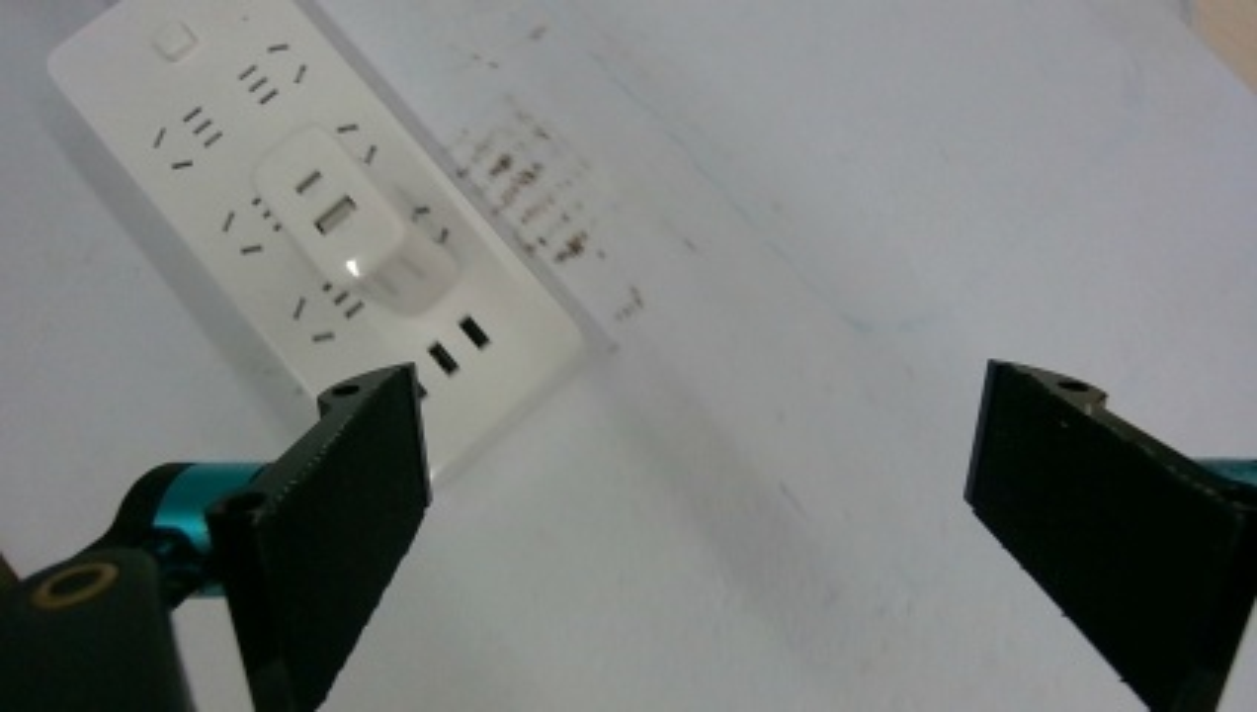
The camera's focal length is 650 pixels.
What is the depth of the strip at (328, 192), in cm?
23.0
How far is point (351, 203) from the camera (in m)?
0.23
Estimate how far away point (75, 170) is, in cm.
26.0
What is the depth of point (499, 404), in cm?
22.1
